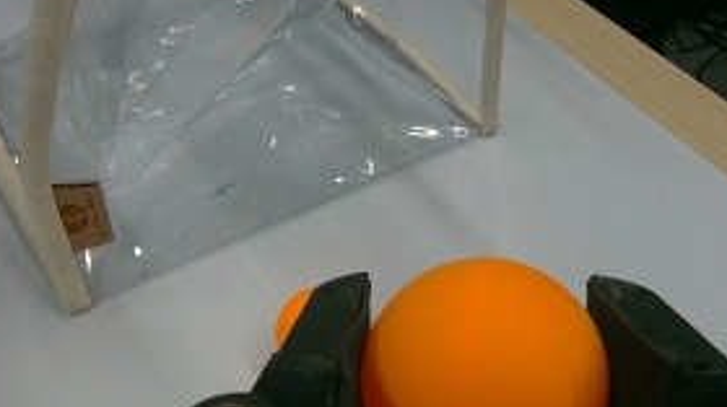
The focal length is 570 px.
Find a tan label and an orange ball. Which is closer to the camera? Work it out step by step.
Tan label: at (79, 200), depth: about 23.3 cm
Orange ball: at (484, 372), depth: about 7.7 cm
Comparison: 7.7 < 23.3
Closer: orange ball
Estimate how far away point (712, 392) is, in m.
0.072
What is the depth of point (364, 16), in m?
0.399
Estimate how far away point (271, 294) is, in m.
0.268
